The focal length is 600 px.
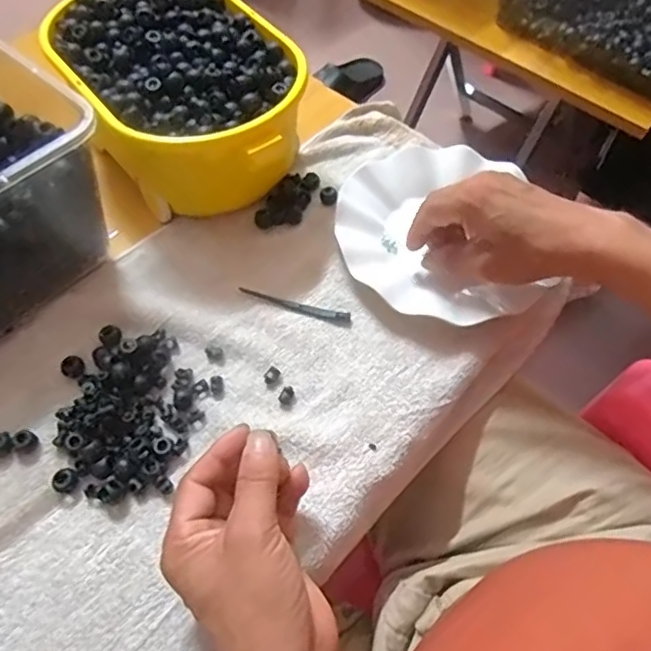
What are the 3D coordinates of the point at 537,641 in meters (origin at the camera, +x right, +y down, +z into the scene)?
(0.105, 0.156, 0.299)

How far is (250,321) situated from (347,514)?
159 mm

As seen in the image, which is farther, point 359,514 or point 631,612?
point 359,514

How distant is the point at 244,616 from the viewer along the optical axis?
0.944 ft

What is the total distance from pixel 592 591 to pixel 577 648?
1.40 inches

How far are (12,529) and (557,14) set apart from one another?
743 millimetres

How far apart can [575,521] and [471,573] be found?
0.287 ft

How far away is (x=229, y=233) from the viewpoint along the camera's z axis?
51.5cm

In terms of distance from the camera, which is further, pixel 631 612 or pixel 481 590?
pixel 481 590

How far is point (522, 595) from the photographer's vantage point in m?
0.329

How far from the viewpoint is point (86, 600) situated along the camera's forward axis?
1.193 ft

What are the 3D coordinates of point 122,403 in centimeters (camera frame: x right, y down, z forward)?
(-13.9, 5.3, 41.8)

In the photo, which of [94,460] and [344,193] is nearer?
[94,460]

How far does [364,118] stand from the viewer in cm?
58.3

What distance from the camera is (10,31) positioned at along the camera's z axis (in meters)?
1.752

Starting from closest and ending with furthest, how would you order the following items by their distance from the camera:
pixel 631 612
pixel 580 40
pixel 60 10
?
pixel 631 612 < pixel 60 10 < pixel 580 40

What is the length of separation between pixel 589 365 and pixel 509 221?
354 mm

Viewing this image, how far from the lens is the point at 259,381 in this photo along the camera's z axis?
44.1 cm

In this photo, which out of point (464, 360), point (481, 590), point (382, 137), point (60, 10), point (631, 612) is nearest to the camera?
point (631, 612)

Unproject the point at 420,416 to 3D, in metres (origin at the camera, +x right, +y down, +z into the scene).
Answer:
(0.068, 0.065, 0.428)

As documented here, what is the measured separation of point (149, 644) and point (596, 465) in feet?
1.076

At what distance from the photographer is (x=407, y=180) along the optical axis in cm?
54.0

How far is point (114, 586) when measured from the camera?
369 mm
